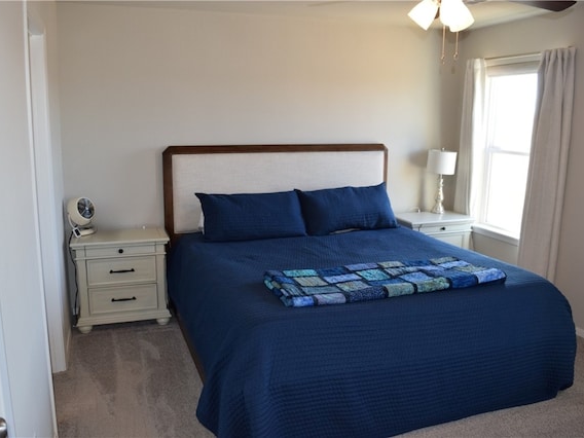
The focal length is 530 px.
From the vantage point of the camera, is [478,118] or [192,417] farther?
[478,118]

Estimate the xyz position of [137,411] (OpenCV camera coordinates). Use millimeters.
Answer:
(-803, 1001, 2748)

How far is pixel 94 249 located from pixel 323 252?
1.55 metres

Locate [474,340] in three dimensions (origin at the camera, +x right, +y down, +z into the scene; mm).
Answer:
(891, 595, 2629)

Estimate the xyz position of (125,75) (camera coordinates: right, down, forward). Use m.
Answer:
(-1.21, -1.05, 3.86)

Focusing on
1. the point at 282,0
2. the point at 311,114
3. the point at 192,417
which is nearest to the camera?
the point at 192,417

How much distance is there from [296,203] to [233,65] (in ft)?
3.86

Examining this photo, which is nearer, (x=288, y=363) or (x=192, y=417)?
(x=288, y=363)

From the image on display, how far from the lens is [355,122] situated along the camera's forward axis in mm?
4570

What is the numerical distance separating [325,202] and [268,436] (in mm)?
2169

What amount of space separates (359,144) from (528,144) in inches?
52.5

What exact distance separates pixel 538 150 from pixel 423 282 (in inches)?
71.6

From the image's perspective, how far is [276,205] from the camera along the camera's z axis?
392cm

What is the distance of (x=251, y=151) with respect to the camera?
13.8 feet

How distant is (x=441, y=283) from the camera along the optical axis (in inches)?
108

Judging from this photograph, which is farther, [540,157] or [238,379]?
[540,157]

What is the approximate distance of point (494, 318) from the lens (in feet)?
8.85

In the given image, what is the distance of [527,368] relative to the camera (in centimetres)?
277

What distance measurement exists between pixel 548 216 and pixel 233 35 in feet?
8.81

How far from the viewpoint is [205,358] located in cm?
268

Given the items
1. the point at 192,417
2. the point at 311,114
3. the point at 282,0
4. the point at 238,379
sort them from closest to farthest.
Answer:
the point at 238,379
the point at 192,417
the point at 282,0
the point at 311,114

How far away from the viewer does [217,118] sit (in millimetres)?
4143

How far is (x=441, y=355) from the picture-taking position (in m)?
2.55
